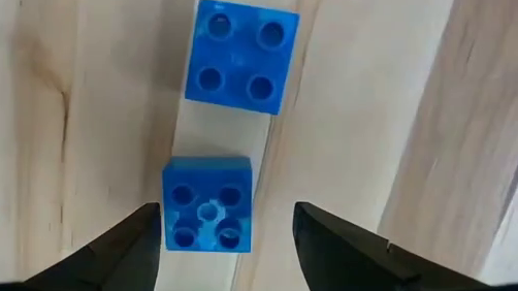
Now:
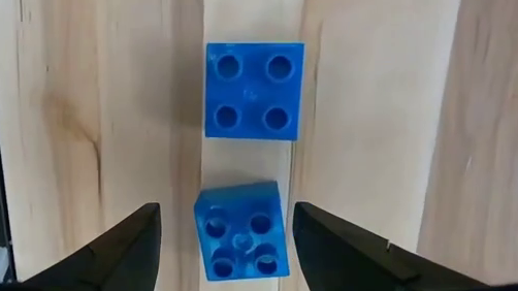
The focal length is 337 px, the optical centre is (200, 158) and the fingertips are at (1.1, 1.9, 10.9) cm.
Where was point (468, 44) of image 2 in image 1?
[454, 47]
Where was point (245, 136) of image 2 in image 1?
[225, 103]
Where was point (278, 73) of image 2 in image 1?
[269, 41]
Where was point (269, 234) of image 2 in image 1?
[236, 208]
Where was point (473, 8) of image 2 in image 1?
[464, 11]
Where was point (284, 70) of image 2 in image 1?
[276, 38]
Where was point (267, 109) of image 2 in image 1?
[253, 78]
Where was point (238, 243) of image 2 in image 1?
[203, 213]
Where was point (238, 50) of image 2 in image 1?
[233, 10]
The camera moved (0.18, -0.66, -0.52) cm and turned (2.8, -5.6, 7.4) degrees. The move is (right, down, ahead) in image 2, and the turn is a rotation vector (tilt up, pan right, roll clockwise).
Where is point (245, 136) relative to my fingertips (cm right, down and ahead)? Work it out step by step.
In image 1: (225, 103)
Lens distortion: small
With the camera's turn undone = (225, 103) rotated by (-2.8, 5.6, -7.4) degrees = (252, 114)
Shift in y = 114 - 136 = -22 px
Pixels from centre = 114 - 158 = -44 px
Depth = (focal length * move down - pixels from centre * move ahead) / shift = (337 * (-0.66) - (-44) * (-0.52)) / (-22) = (-222.42 - 22.88) / (-22) = -245.3 / (-22) = 11.2 cm
Right of the camera = (x - centre x) * depth / focal length = (245 - 200) * 11.2 / 337 = 1.5 cm
Down from the camera = (y - centre y) * depth / focal length = (136 - 158) * 11.2 / 337 = -0.7 cm
From the fingertips = (right, down, depth) - fingertips = (1.5, -0.7, 11.2) - (1.1, 1.9, 10.9) = (0.4, -2.6, 0.3) cm
Is that point where the fingertips would close? no
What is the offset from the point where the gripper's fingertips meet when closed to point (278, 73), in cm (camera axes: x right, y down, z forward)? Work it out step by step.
In image 1: (269, 41)
Lens distortion: small
With the camera's turn undone = (269, 41) rotated by (-2.8, 5.6, -7.4) degrees = (288, 47)
Shift in y = 47 - 73 = -26 px
Pixels from centre = 47 - 158 = -111 px
Depth = (focal length * move down - pixels from centre * move ahead) / shift = (337 * (-0.66) - (-111) * (-0.52)) / (-26) = (-222.42 - 57.72) / (-26) = -280.14 / (-26) = 10.8 cm
Right of the camera = (x - centre x) * depth / focal length = (278 - 200) * 10.8 / 337 = 2.5 cm
Down from the camera = (y - centre y) * depth / focal length = (73 - 158) * 10.8 / 337 = -2.7 cm
From the fingertips = (right, down, depth) - fingertips = (2.5, -2.7, 10.8) - (1.1, 1.9, 10.9) = (1.4, -4.6, -0.1) cm
Is that point where the fingertips would close? no
